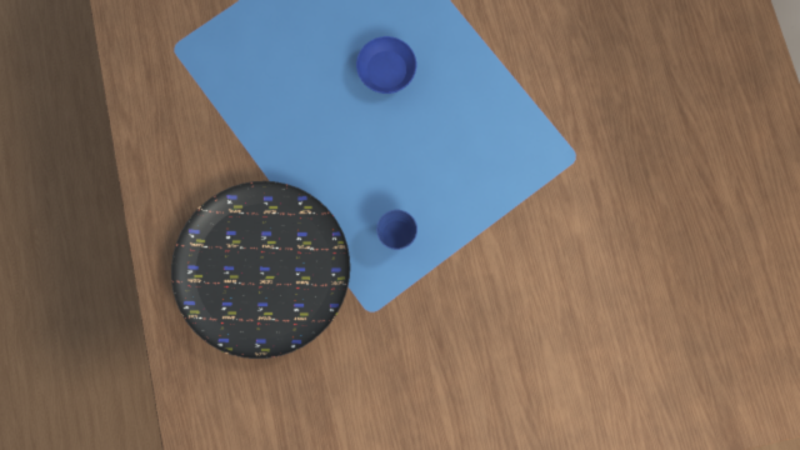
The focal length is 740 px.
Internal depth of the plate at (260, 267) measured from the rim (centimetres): 2.2 centimetres
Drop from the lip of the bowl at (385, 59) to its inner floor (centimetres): 1.9 centimetres
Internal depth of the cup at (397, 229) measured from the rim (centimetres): 3.7 centimetres
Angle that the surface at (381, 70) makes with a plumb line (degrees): 90 deg
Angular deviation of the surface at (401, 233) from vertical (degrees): 89 deg
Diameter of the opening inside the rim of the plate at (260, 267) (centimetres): 24.7 centimetres
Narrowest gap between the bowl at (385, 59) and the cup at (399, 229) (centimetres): 17.9 centimetres
